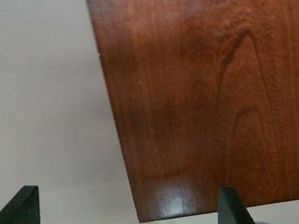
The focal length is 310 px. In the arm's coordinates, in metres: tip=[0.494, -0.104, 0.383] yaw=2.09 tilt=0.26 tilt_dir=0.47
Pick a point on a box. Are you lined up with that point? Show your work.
Box: pixel (225, 60)
Going straight down, the gripper lands at: (140, 80)
Offset right in the picture ≈ 0.092 m
Offset up in the picture ≈ 0.021 m
Picture right, in the arm's axes = (cos(yaw), sin(yaw)) = (cos(2.09), sin(2.09)) = (-0.496, 0.868)
Picture up, in the arm's axes = (-sin(yaw), cos(yaw)) = (-0.868, -0.496)
Move = offset right * picture right + offset up * picture up = 0.092 * (-0.496, 0.868) + 0.021 * (-0.868, -0.496) = (-0.064, 0.069) m
Target = tip + move = (0.494, -0.104) + (-0.064, 0.069) = (0.430, -0.035) m
Length of the move = sqrt((-0.064)^2 + 0.069^2) = 0.094 m
Lined up (within 0.02 m)? 0.094 >= 0.02, so no
